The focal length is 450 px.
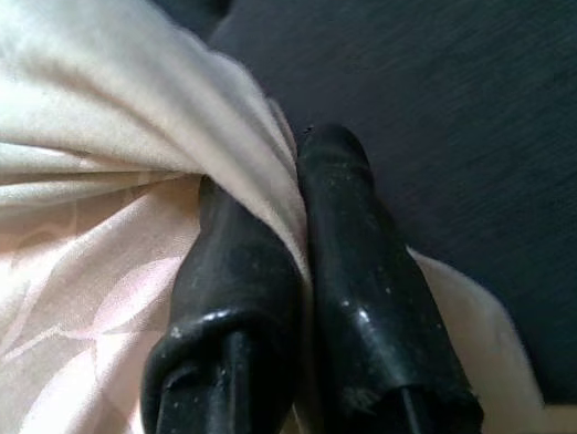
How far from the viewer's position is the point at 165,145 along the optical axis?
2.81 inches

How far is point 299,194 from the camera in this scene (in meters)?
0.069

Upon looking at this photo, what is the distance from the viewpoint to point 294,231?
0.062 metres

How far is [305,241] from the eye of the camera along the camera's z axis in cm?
6.3

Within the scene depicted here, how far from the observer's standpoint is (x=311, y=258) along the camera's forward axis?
61 mm

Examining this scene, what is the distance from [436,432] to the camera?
7.0 cm
